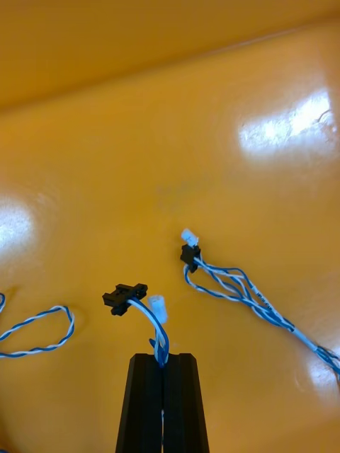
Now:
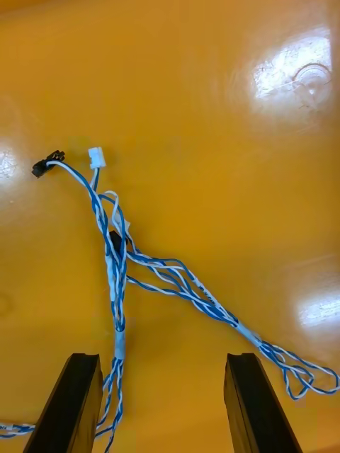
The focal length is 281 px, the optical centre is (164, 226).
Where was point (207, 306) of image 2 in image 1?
[266, 311]
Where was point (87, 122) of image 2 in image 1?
[163, 157]
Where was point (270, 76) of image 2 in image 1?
[300, 119]
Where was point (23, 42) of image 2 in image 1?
[116, 101]
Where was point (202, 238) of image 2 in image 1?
[257, 249]
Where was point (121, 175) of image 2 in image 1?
[189, 198]
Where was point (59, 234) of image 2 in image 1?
[136, 250]
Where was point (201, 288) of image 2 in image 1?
[259, 295]
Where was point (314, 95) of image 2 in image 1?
[336, 132]
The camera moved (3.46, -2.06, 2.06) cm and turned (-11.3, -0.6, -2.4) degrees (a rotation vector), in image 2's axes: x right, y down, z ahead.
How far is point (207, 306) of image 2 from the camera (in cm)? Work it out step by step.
Same point in image 1: (266, 311)
Lens distortion: small
Without the rotation = (266, 311) rotated by (11.3, 0.6, 2.4) degrees = (263, 257)
Shift in x = 263 - 207 = 56 px
Pixels from centre = 263 - 164 = 99 px
Depth = (focal length × move right - pixels from centre × move ahead) / shift = (281 × 3.46 - 99 × 2.06) / 56 = (972.26 - 203.94) / 56 = 768.32 / 56 = 13.7 cm
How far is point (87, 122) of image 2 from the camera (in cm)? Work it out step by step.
Same point in image 1: (163, 157)
Lens distortion: small
Without the rotation = (163, 157) rotated by (11.3, 0.6, 2.4) degrees = (170, 94)
Shift in x = 170 - 87 = 83 px
Pixels from centre = 170 - 164 = 6 px
Depth = (focal length × move right - pixels from centre × move ahead) / shift = (281 × 3.46 - 6 × 2.06) / 83 = (972.26 - 12.36) / 83 = 959.9 / 83 = 11.6 cm
